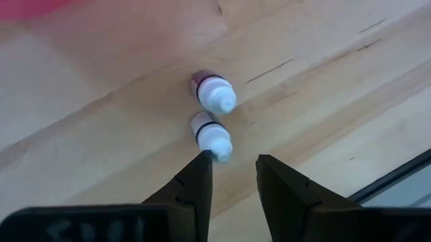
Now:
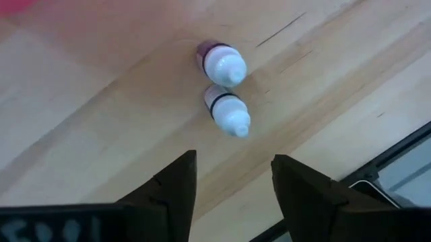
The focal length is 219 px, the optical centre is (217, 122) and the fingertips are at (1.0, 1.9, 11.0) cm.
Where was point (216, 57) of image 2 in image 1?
[210, 86]
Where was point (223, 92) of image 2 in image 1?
[210, 120]
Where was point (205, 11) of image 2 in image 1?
[204, 44]
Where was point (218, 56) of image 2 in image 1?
[212, 85]
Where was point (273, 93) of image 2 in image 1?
[256, 126]
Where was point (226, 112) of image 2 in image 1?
[211, 138]
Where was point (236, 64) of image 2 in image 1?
[227, 95]
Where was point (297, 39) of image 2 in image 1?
[283, 81]
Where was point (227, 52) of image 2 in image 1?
[221, 83]
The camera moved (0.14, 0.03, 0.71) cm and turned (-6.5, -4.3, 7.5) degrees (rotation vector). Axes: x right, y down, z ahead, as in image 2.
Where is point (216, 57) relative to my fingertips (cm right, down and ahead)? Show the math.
Same point in image 1: (210, 86)
Lens distortion: small
Without the rotation = (210, 86) rotated by (6.5, 4.3, -7.5) degrees = (220, 60)
Shift in x = 220 - 216 = 4 px, too small to triangulate
Estimated depth ~ 9.6 cm
Right of the camera = (x - centre x) * depth / focal length = (216 - 217) * 9.6 / 219 = 0.0 cm
Down from the camera = (y - centre y) * depth / focal length = (57 - 122) * 9.6 / 219 = -2.8 cm
Offset = (right, down, depth) - fingertips = (0.0, -2.8, 9.6) - (1.0, 1.9, 11.0) = (-1.0, -4.7, -1.4) cm
Between the fingers? no
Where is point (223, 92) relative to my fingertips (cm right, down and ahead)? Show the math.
Same point in image 1: (210, 120)
Lens distortion: small
Without the rotation = (210, 120) rotated by (6.5, 4.3, -7.5) degrees = (225, 95)
Shift in y = 95 - 92 = 3 px, too small to triangulate
Estimated depth ~ 13.0 cm
Right of the camera = (x - centre x) * depth / focal length = (223 - 217) * 13.0 / 219 = 0.4 cm
Down from the camera = (y - centre y) * depth / focal length = (92 - 122) * 13.0 / 219 = -1.8 cm
Offset = (right, down, depth) - fingertips = (0.4, -1.8, 13.0) - (1.0, 1.9, 11.0) = (-0.6, -3.7, 2.0) cm
Between the fingers? no
